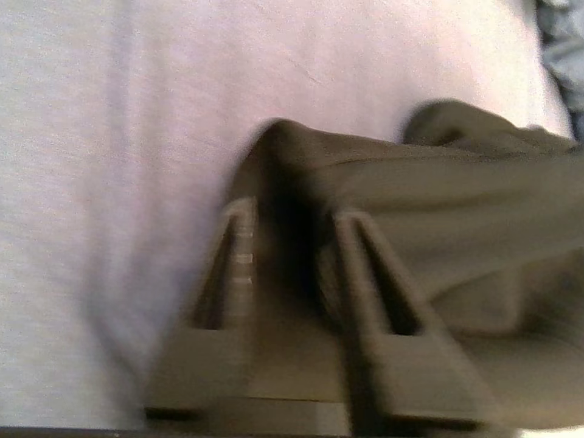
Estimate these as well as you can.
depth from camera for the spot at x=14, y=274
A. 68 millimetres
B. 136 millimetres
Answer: B.
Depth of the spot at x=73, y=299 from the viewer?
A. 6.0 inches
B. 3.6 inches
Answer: A.
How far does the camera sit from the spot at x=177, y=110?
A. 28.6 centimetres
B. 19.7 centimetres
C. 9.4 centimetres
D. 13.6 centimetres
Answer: B.
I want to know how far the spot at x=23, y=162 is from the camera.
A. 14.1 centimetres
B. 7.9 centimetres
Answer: A.
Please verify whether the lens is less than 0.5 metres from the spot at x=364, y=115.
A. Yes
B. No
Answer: A.
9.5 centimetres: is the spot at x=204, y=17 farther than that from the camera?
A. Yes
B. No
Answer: A.
